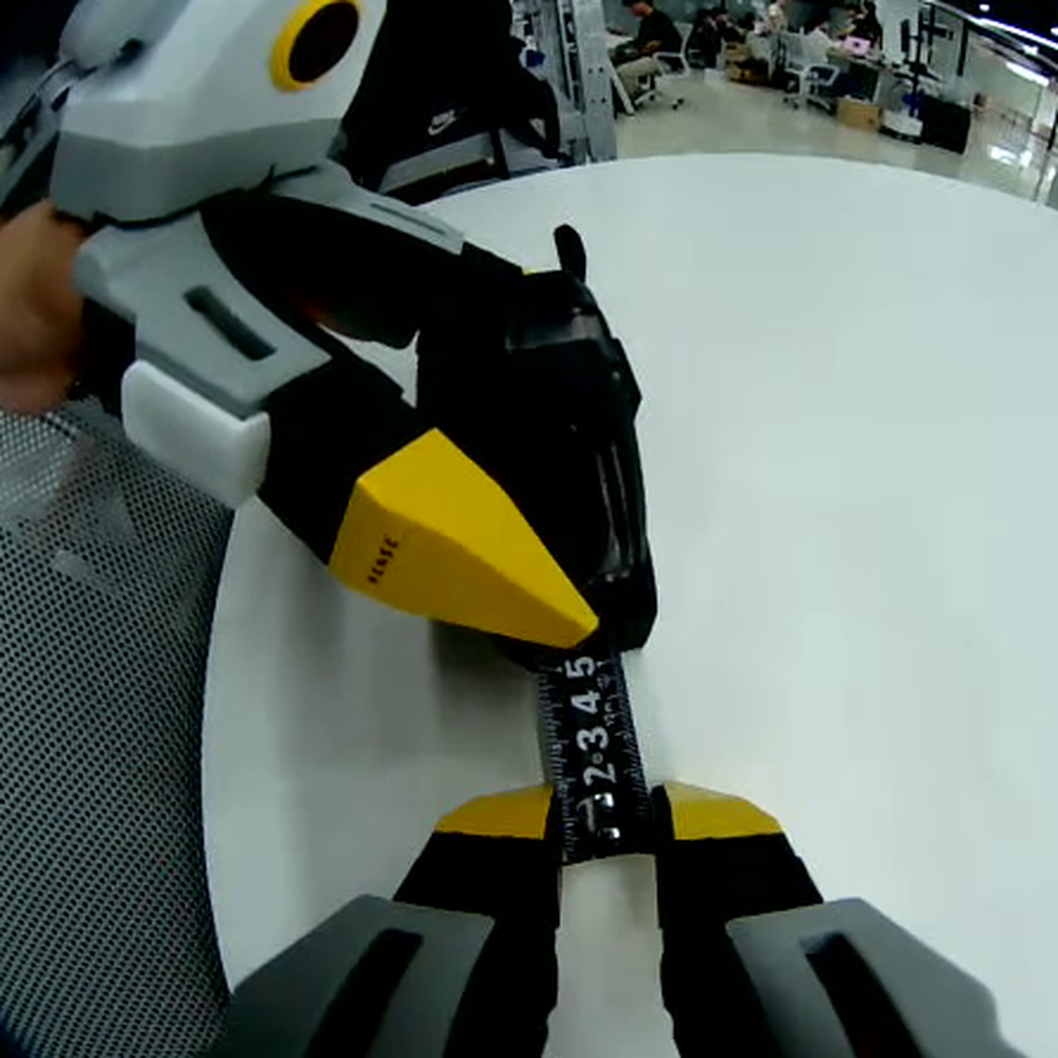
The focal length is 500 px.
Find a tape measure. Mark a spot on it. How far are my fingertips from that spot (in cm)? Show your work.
Where the fingertips would meet: pixel (609, 782), depth ≈ 12.5 cm
Tape measure: pixel (594, 772), depth ≈ 10.9 cm
Forward = object depth - fingertip depth = 10.9 - 12.5 = -1.6 cm
Right of the fingertips ≈ -0.4 cm
Down from the fingertips ≈ -1.1 cm
Total distance = √(forward² + right² + down²) = √((-1.6)² + (-0.4)² + (-1.1)²) = 2.0 cm
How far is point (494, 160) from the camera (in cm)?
65.4
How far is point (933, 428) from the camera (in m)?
0.174
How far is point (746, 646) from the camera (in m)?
0.142
